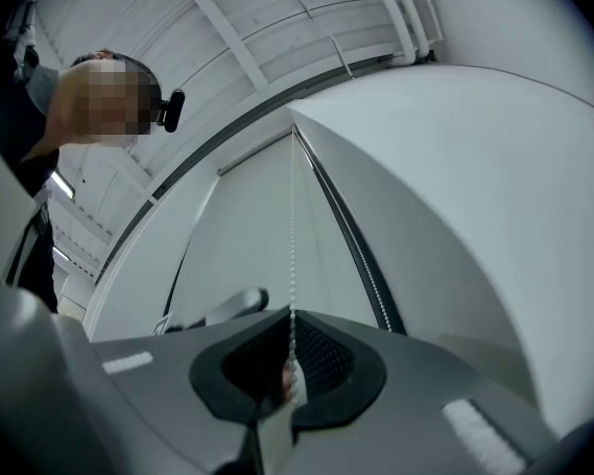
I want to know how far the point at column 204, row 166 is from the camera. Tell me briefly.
The camera is 106.4 cm from the point at column 204, row 166.

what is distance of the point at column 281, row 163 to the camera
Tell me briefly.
Estimated at 76.1 cm.

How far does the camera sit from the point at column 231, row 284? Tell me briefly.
Around 42.1 cm.

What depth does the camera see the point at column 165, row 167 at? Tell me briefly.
Close to 118.1 cm.

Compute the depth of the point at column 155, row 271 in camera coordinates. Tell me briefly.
The point at column 155, row 271 sits about 51.5 cm away.

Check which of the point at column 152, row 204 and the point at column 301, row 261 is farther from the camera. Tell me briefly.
The more distant is the point at column 152, row 204.

